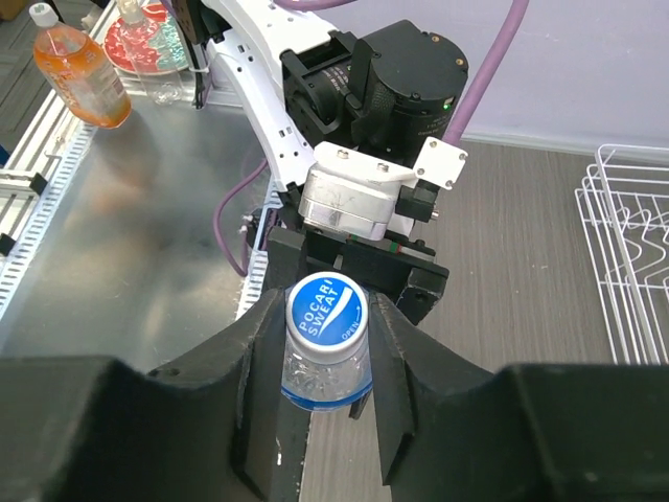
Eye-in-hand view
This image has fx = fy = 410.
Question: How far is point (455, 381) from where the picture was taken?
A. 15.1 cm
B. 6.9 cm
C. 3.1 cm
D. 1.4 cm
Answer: B.

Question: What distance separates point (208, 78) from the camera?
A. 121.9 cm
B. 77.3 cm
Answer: B.

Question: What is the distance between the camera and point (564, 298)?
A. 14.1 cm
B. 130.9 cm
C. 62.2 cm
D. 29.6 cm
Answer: C.

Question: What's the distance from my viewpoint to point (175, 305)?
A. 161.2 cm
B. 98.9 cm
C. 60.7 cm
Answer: C.

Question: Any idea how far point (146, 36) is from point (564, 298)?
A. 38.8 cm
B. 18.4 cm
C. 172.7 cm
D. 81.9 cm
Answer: D.

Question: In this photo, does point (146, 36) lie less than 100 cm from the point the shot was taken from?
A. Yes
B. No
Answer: A.

